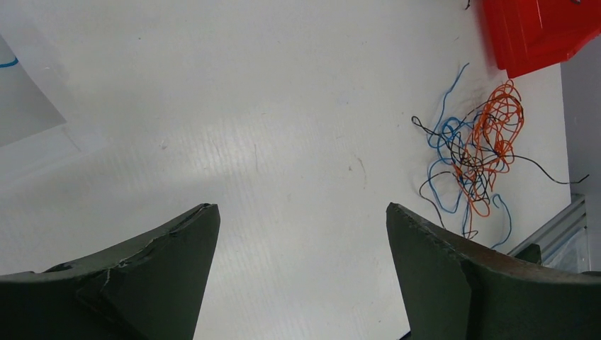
3D distance between the spot at (317, 278) and the spot at (298, 124) = 15.9 centimetres
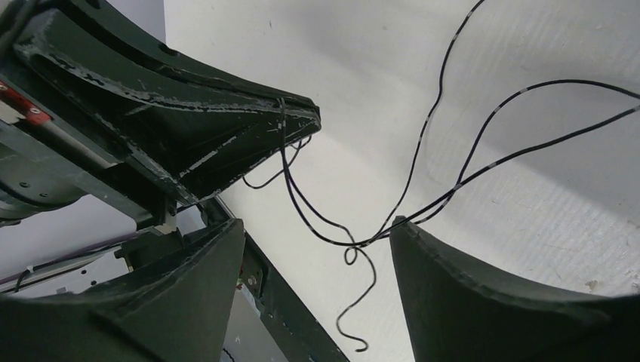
3D distance between the spot at (216, 21) and the spot at (311, 341) = 39.7 centimetres
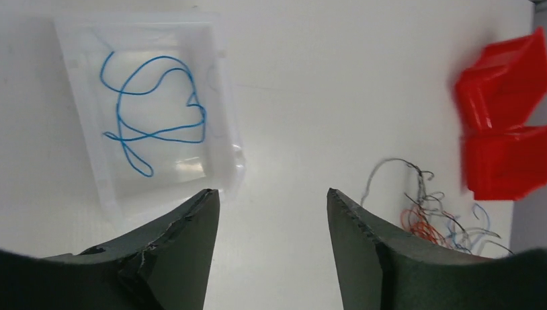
3D distance between the spot at (230, 55) and the spot at (0, 44) = 20.3 centimetres
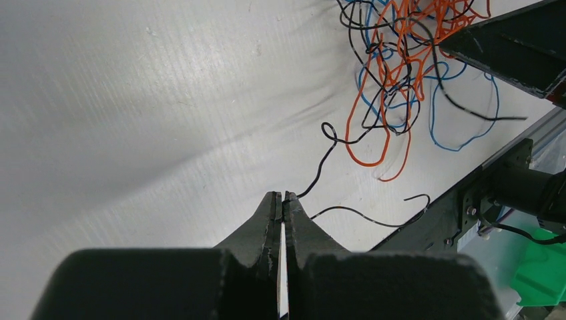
3D distance between the spot at (496, 261) and the spot at (46, 249) = 67.1 centimetres
